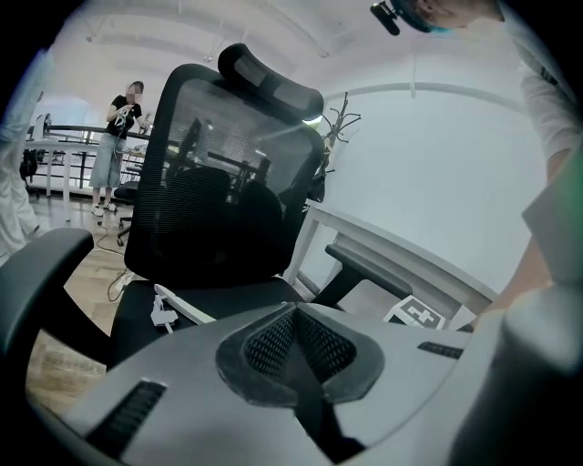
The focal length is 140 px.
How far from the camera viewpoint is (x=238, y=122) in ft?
0.937

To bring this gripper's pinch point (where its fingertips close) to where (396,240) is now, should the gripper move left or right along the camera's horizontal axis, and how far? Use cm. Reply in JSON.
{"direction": "right", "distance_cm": 27.7}

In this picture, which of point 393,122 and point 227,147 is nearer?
point 227,147

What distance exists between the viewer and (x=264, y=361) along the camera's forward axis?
62 millimetres

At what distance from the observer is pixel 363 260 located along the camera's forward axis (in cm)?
33.3

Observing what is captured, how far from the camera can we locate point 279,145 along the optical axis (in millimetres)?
373

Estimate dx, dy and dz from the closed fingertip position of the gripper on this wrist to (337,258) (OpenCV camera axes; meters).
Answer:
(0.106, 0.010, 0.247)

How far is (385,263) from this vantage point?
0.401 meters

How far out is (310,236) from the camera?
63.9cm

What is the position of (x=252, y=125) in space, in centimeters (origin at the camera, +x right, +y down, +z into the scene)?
(-11.5, -30.4, 31.1)

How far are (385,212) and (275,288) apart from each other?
892 millimetres

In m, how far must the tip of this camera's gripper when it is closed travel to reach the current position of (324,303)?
0.343

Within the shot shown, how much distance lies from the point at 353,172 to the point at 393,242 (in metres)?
0.943

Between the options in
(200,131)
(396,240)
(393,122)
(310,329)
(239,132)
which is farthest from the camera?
(393,122)

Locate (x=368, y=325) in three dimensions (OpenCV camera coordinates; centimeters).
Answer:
(4.1, 5.1, 6.4)

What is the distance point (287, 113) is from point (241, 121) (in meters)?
0.167

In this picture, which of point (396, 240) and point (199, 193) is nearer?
point (199, 193)

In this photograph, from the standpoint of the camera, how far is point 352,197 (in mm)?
1067

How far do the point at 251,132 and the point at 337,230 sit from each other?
1.444 feet

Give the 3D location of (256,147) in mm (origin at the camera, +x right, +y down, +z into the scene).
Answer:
(-105, -240, 334)

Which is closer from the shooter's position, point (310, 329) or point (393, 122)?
point (310, 329)

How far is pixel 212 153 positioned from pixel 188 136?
0.070m

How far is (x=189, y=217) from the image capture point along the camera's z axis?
0.263m

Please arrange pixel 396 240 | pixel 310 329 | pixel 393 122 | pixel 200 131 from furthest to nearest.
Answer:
pixel 393 122
pixel 396 240
pixel 200 131
pixel 310 329

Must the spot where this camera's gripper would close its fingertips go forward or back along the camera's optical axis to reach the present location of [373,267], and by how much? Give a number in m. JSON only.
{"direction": "forward", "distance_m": 0.199}

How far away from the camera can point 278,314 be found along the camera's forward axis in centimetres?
8.3

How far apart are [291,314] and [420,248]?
0.386 meters
